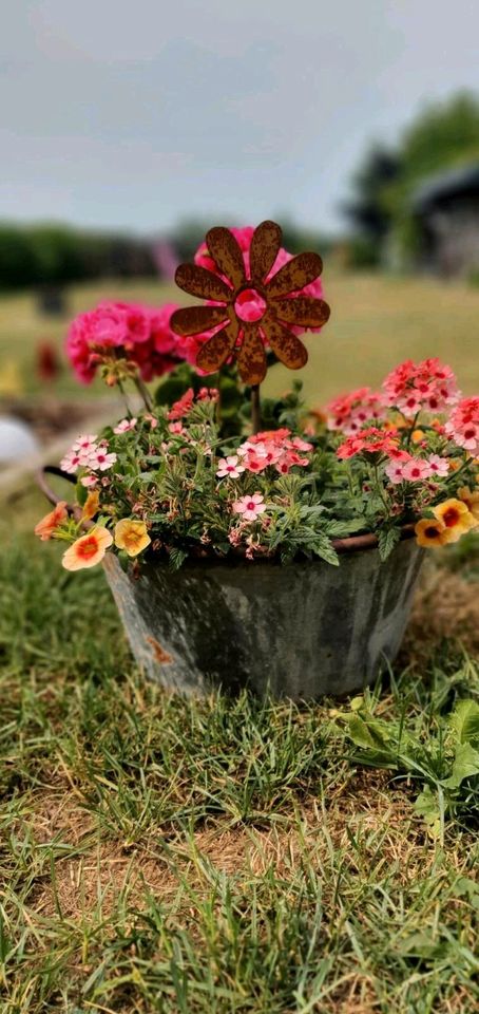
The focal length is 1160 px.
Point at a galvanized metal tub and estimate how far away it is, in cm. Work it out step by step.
Pixel: (268, 619)
Opposite edges: (126, 628), (407, 613)
Size in the image = √((407 − 126)² + (628 − 613)²) = 281 px
Physical size ≈ 24.5 cm
Distance from the camera = focal length × physical size / size in the image = 1160 × 24.5 / 281 = 101.1 cm
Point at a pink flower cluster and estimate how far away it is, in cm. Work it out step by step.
Pixel: (128, 339)
Opposite edges: (66, 338), (198, 343)
Size in the image = √((198 − 66)² + (343 − 338)²) = 132 px
Physical size ≈ 12.7 cm
Distance from the camera = focal length × physical size / size in the image = 1160 × 12.7 / 132 = 111.6 cm
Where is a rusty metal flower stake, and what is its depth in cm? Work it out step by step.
Pixel: (266, 297)
Opposite edges: (255, 428), (262, 223)
Size in the image = √((262 − 255)² + (428 − 223)²) = 205 px
Physical size ≈ 17.5 cm
Distance from the camera = focal length × physical size / size in the image = 1160 × 17.5 / 205 = 99.0 cm
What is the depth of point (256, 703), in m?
1.03
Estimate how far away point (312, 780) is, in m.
0.98
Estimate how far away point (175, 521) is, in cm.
94.4
